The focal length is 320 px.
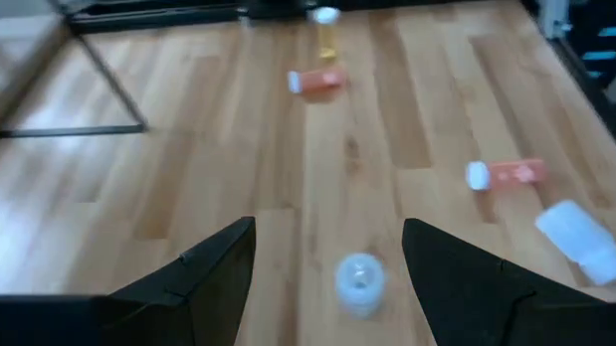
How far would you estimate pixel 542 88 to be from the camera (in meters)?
0.375

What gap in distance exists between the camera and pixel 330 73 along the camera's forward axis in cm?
41.9

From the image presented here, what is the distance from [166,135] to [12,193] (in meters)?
0.183

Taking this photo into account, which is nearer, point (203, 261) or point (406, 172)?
point (203, 261)

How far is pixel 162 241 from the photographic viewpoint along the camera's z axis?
1.022ft

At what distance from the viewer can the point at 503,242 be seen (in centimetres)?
27.7

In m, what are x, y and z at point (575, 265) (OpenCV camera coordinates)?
(0.218, 0.076, 0.259)

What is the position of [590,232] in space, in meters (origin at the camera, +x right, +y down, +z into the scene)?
(0.217, 0.045, 0.245)

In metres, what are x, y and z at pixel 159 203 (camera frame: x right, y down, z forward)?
(-0.156, 0.032, 0.337)

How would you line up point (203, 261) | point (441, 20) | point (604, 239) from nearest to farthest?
point (203, 261) < point (604, 239) < point (441, 20)

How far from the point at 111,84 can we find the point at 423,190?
38.8cm

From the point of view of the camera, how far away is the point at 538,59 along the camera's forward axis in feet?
1.332

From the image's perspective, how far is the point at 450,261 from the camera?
7.8cm

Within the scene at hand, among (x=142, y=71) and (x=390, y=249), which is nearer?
(x=390, y=249)

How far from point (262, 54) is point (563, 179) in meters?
0.394

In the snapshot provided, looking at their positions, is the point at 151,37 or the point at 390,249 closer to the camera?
the point at 390,249

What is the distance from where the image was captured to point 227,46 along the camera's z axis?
1.607 feet

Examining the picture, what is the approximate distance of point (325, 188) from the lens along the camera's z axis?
0.328 metres

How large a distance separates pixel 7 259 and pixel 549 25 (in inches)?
27.31

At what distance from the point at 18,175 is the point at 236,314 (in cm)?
44.3

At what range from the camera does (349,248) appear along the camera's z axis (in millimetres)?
288

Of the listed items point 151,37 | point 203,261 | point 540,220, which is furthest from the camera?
point 151,37

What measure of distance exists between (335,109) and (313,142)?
5.6 centimetres
